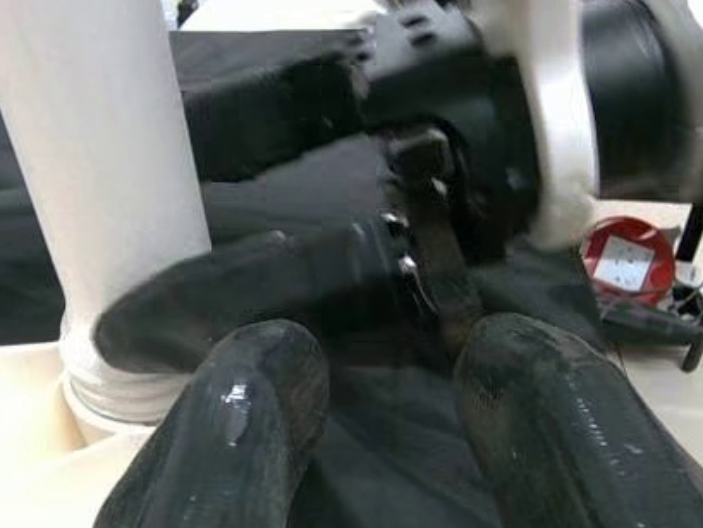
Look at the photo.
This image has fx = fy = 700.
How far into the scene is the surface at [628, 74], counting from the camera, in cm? 15.6 centimetres.
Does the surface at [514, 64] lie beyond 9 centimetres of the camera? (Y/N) Y.
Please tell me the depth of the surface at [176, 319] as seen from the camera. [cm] 14.3 centimetres.
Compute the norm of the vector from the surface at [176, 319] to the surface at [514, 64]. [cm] 8.5 centimetres.
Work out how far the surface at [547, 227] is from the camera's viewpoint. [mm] 147 millimetres.
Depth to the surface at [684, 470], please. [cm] 6.1 centimetres.
